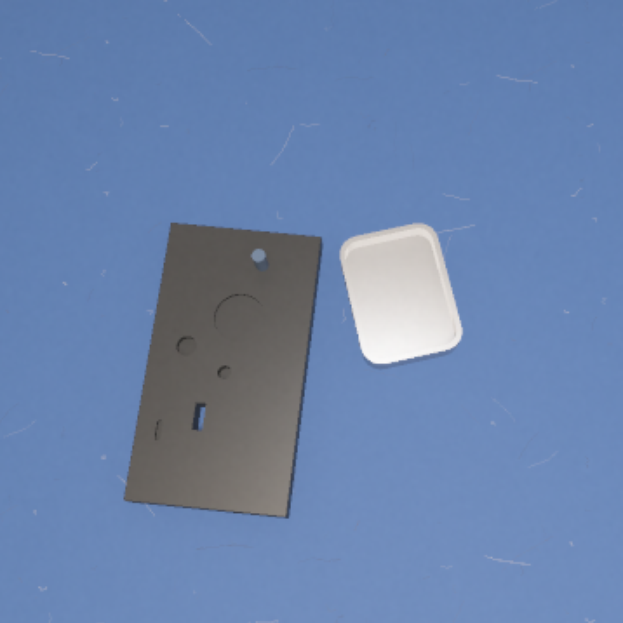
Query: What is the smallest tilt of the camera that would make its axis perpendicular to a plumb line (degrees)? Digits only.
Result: 72
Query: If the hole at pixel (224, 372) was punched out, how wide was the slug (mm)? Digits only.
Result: 10
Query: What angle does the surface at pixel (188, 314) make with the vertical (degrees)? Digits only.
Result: 90
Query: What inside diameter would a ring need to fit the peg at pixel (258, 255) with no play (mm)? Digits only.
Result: 10
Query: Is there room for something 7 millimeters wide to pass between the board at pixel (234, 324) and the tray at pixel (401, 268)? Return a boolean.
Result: True
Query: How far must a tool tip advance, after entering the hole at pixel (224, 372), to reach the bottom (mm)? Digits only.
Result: 8
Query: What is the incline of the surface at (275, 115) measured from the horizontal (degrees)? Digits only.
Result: 0
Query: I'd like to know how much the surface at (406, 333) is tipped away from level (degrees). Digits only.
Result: 0
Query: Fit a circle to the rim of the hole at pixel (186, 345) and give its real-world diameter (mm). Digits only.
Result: 15
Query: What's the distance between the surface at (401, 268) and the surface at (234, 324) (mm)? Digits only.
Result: 134
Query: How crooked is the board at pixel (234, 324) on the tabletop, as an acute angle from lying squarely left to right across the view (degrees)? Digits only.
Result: 83
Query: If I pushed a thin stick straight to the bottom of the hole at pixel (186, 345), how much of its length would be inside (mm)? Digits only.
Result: 6
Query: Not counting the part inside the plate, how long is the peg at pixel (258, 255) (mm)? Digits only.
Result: 19
